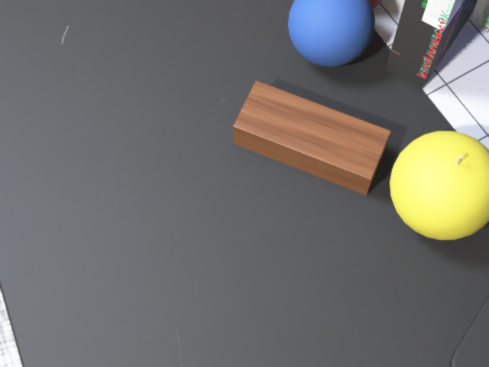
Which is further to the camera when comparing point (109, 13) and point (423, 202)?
point (109, 13)

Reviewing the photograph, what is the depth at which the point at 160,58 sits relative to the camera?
66.3cm

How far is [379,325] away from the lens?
572mm

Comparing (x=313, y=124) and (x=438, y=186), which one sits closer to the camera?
(x=438, y=186)

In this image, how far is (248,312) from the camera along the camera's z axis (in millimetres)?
576

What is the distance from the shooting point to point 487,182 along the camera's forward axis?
21.50 inches

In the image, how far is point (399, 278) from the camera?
0.586 meters

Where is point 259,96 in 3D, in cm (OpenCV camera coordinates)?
(1.1, -6.5, 61.4)

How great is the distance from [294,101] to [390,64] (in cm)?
9.0

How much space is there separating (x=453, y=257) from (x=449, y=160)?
84 millimetres

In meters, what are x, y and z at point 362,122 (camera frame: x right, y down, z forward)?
(0.087, -0.045, 0.604)

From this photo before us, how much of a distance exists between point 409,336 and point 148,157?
232 mm

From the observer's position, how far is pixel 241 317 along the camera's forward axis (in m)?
0.575

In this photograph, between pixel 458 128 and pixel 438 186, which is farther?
pixel 458 128

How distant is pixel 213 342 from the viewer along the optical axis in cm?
56.8

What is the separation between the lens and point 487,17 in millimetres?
659

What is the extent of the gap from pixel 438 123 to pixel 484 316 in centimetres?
15.6

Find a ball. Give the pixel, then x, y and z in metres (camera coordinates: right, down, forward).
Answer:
(331, 30), at (0.064, -0.112, 0.605)
